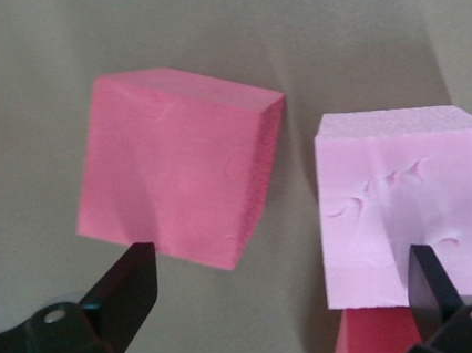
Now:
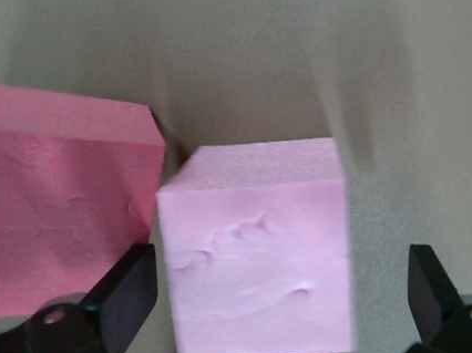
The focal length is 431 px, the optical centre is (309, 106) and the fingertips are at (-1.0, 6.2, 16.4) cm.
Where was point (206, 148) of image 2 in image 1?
[330, 115]
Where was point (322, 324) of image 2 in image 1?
[471, 275]
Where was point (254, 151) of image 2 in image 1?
[380, 115]
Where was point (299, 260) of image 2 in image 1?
[450, 208]
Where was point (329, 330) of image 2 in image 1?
out of view
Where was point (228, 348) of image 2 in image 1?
[376, 295]
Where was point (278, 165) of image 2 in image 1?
[417, 122]
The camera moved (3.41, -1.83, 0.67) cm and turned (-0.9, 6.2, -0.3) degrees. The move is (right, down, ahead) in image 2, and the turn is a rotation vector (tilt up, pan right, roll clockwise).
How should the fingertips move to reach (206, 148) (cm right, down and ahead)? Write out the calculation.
In image 1: (330, 115)
Lens distortion: small
With the camera's turn undone = (330, 115) rotated by (0.9, -6.2, 0.3) degrees = (283, 108)
Shift in x = 283 - 206 = 77 px
Pixels from centre = 283 - 309 = -26 px
Depth = (focal length · move right - pixels from centre · move ahead) / shift = (431 · 3.41 - (-26) · 0.67) / 77 = (1469.71 - (-17.42)) / 77 = 1487.13 / 77 = 19.3 cm
Right of the camera = (x - centre x) · depth / focal length = (206 - 309) · 19.3 / 431 = -4.6 cm
Down from the camera = (y - centre y) · depth / focal length = (148 - 106) · 19.3 / 431 = 1.9 cm
From the fingertips = (right, down, depth) - fingertips = (-4.6, 1.9, 19.3) - (-1.0, 6.2, 16.4) = (-3.6, -4.3, 2.9) cm
Would the fingertips close on that exact spot? no
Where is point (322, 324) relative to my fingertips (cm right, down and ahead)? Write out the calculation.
In image 1: (471, 275)
Lens distortion: small
With the camera's turn undone = (471, 275) rotated by (0.9, -6.2, 0.3) degrees = (418, 262)
Shift in x = 418 - 322 = 96 px
Pixels from centre = 418 - 309 = 109 px
Depth = (focal length · move right - pixels from centre · move ahead) / shift = (431 · 3.41 - 109 · 0.67) / 96 = (1469.71 - 73.03) / 96 = 1396.68 / 96 = 14.5 cm
Right of the camera = (x - centre x) · depth / focal length = (322 - 309) · 14.5 / 431 = 0.4 cm
Down from the camera = (y - centre y) · depth / focal length = (324 - 106) · 14.5 / 431 = 7.3 cm
From the fingertips = (right, down, depth) - fingertips = (0.4, 7.3, 14.5) - (-1.0, 6.2, 16.4) = (1.4, 1.1, -1.9) cm
Would the fingertips close on that exact spot? maybe
